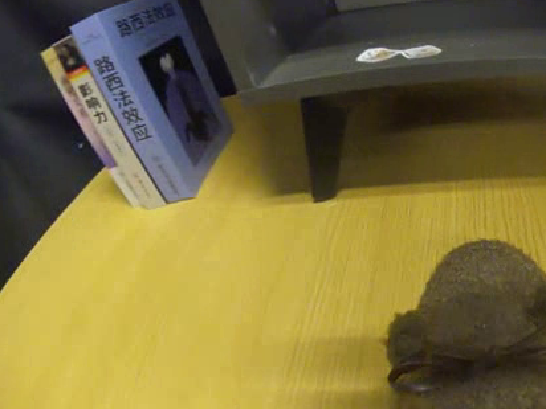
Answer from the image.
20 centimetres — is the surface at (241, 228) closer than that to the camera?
no
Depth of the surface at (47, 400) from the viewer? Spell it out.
thirty-one centimetres
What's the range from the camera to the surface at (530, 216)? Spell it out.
twenty-seven centimetres
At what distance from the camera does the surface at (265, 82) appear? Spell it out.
thirty-one centimetres
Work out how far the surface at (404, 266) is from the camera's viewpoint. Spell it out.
twenty-eight centimetres
